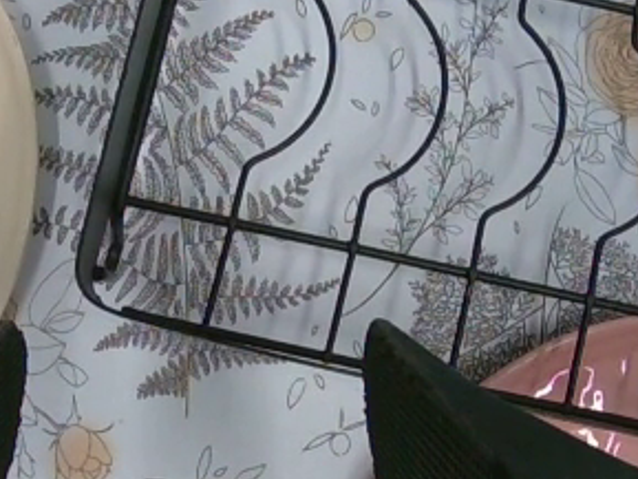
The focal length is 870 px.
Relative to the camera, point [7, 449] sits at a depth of 13 centimeters.
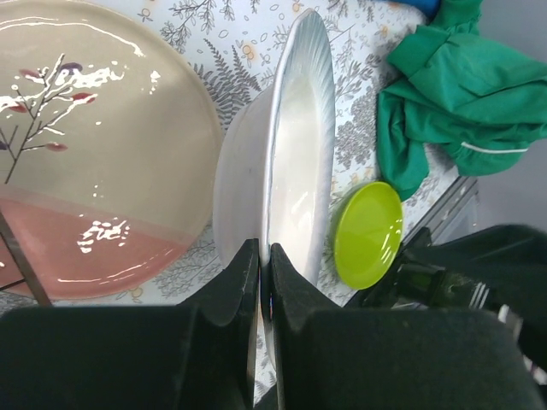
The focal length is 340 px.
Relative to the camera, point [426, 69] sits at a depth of 40 centimeters.
